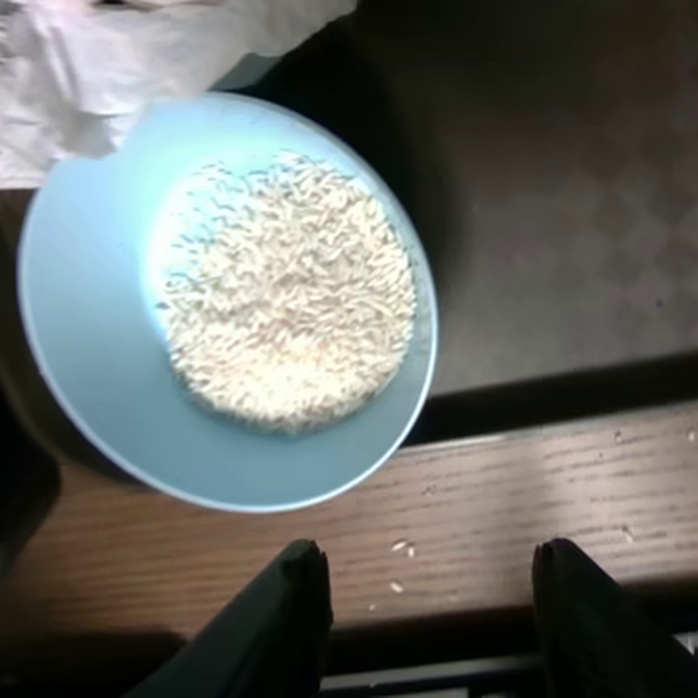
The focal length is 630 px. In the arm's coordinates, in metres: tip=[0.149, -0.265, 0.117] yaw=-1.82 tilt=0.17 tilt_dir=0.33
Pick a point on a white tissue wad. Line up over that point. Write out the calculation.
White tissue wad: pixel (45, 70)
Where the gripper would land: (457, 336)
Gap right in the picture ≈ -0.092 m
Gap up in the picture ≈ 0.078 m
Picture right, in the arm's axes = (cos(yaw), sin(yaw)) = (cos(-1.82), sin(-1.82)) = (-0.247, -0.969)
Picture up, in the arm's axes = (-sin(yaw), cos(yaw)) = (0.969, -0.247)
Move = gap right * picture right + gap up * picture up = -0.092 * (-0.247, -0.969) + 0.078 * (0.969, -0.247) = (0.098, 0.070) m
New position = tip + move = (0.149, -0.265) + (0.098, 0.070) = (0.247, -0.195) m
Length of the move = sqrt(0.098^2 + 0.070^2) = 0.120 m
Lined up before the move (within 0.02 m)? 0.120 >= 0.02, so no
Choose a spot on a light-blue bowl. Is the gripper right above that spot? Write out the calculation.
Light-blue bowl: pixel (235, 468)
Where the gripper would land: (457, 336)
Gap right in the picture ≈ -0.070 m
Gap up in the picture ≈ -0.037 m
Picture right, in the arm's axes = (cos(yaw), sin(yaw)) = (cos(-1.82), sin(-1.82)) = (-0.247, -0.969)
Picture up, in the arm's axes = (-sin(yaw), cos(yaw)) = (0.969, -0.247)
Move = gap right * picture right + gap up * picture up = -0.070 * (-0.247, -0.969) + (-0.037) * (0.969, -0.247) = (-0.019, 0.077) m
New position = tip + move = (0.149, -0.265) + (-0.019, 0.077) = (0.130, -0.188) m
Length of the move = sqrt((-0.019)^2 + 0.077^2) = 0.079 m
Lined up (within 0.02 m)? 0.079 >= 0.02, so no
